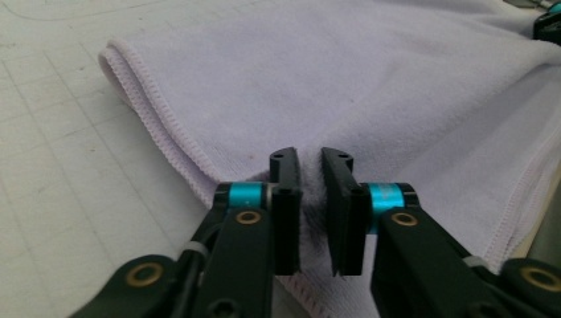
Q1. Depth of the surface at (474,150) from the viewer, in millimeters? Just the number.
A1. 168

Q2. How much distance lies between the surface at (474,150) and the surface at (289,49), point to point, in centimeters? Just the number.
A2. 13.0

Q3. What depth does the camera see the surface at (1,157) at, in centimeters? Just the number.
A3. 12.3

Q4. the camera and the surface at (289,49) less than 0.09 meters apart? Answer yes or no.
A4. No

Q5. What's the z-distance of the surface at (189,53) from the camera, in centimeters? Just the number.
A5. 16.3

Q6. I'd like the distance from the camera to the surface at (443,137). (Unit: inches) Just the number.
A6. 6.3

